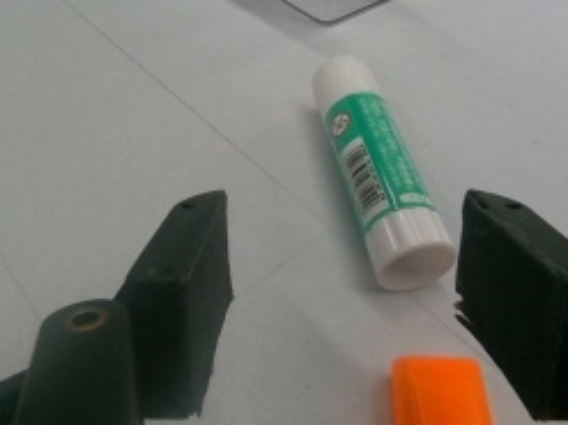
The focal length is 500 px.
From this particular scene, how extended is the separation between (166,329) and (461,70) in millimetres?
213

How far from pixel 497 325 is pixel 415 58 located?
0.619 feet

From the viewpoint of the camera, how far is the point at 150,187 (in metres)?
0.191

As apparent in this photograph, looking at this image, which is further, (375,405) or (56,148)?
(56,148)

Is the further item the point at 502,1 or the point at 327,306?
the point at 502,1

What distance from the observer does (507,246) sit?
8.0cm

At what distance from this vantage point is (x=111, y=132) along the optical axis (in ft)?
0.692

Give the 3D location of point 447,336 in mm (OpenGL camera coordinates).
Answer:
(50, -38, -152)

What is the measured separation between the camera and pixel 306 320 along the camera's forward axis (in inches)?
6.13

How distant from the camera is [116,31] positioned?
0.261 metres

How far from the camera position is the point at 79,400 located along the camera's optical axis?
0.180 feet

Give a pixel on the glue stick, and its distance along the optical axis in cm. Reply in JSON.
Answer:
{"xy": [373, 161], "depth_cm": 16.4}

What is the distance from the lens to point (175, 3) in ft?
0.916

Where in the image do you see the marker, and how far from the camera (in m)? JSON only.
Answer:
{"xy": [444, 414], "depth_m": 0.123}

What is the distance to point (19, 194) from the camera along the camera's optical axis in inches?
7.44

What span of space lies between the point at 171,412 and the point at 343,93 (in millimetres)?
141

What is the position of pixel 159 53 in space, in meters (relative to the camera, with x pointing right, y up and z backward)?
(-0.061, 0.079, -0.248)

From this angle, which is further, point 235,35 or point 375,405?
point 235,35

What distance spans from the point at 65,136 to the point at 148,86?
0.146 feet
